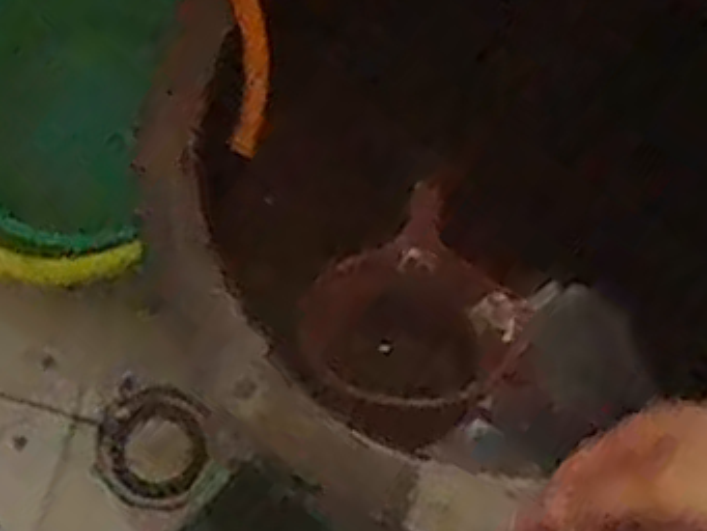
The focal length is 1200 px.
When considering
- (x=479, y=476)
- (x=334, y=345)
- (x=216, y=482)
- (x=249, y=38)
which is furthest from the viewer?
(x=216, y=482)

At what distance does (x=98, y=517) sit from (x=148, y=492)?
2.41 inches

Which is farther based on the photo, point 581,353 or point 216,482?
point 216,482

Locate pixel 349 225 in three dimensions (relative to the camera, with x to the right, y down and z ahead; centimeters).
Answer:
(-0.4, -3.8, 112.3)

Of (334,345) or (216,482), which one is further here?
(216,482)

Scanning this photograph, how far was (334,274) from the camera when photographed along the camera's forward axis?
1.018 meters

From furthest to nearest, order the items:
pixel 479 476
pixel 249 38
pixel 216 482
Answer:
1. pixel 216 482
2. pixel 249 38
3. pixel 479 476

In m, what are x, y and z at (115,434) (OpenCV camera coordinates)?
(-0.270, 0.191, 1.339)

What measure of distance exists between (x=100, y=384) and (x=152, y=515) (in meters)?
0.160

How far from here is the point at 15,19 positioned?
1.296m

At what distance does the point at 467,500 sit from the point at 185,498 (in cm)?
58.9

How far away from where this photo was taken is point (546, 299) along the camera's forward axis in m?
1.063

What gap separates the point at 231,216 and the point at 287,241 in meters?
0.058

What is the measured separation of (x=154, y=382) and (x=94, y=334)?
88mm

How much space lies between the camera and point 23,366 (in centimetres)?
134.9

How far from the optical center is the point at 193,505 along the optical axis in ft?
4.348

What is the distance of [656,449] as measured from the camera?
0.464 m

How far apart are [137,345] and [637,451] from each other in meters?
0.950

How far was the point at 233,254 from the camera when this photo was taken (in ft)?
3.702

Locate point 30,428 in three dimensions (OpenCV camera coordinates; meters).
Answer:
(-0.365, 0.184, 1.330)

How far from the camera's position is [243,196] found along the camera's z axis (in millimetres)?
1111

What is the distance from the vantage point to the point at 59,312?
1.354 meters

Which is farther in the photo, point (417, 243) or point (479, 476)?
point (417, 243)
